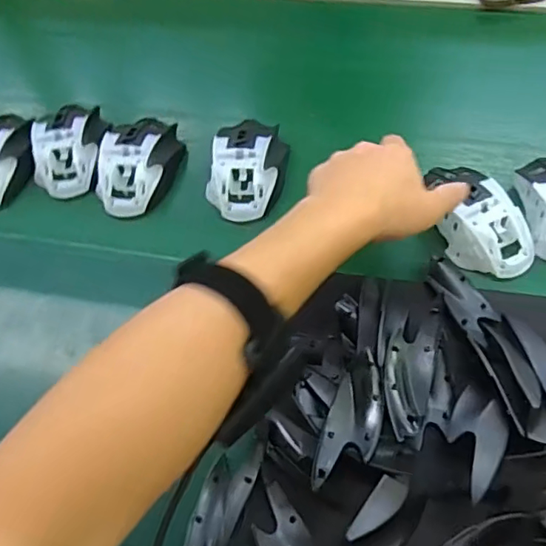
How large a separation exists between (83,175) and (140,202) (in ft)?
0.23

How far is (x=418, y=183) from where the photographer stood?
1.207 ft

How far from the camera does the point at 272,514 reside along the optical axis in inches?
13.53

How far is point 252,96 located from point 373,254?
771mm

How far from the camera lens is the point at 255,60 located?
1080 mm

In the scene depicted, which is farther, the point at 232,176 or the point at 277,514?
the point at 232,176

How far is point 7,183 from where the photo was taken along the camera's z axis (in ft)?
1.72

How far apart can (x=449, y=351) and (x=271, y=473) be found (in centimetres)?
14.9

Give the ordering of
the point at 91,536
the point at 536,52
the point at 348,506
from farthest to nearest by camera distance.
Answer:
1. the point at 536,52
2. the point at 348,506
3. the point at 91,536

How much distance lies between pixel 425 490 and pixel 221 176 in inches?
11.81

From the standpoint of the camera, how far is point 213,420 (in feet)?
0.88

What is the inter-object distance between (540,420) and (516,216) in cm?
17.3

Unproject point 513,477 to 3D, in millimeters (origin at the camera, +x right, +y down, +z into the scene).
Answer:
(147, 125, 331)

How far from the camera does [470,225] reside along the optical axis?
0.42 m

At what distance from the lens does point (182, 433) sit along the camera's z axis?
25.5 cm

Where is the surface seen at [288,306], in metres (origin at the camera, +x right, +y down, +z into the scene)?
(0.008, 0.018, 0.289)

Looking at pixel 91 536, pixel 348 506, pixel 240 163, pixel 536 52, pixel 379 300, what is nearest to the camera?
pixel 91 536

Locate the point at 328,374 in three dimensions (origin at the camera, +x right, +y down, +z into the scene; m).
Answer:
(0.039, 0.071, 0.380)

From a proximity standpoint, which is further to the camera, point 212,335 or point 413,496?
point 413,496

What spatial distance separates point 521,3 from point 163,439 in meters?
0.63

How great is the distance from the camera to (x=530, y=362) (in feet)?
1.18

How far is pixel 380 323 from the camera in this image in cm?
37.7
